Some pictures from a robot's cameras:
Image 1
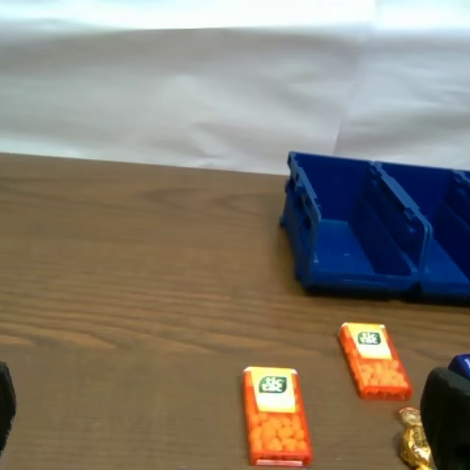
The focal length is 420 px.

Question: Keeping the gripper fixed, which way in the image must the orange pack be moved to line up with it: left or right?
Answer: left

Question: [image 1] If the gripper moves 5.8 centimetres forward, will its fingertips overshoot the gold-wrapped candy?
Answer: no

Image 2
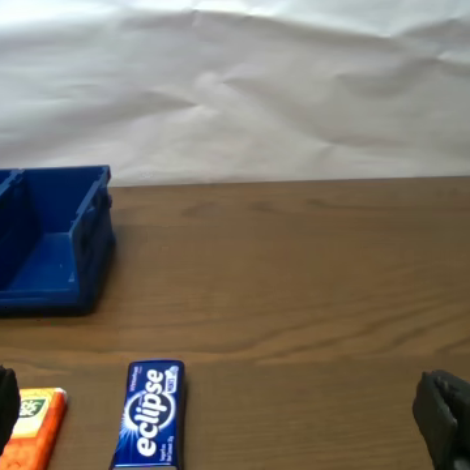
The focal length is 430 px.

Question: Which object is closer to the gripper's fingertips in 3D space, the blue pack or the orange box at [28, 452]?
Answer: blue pack

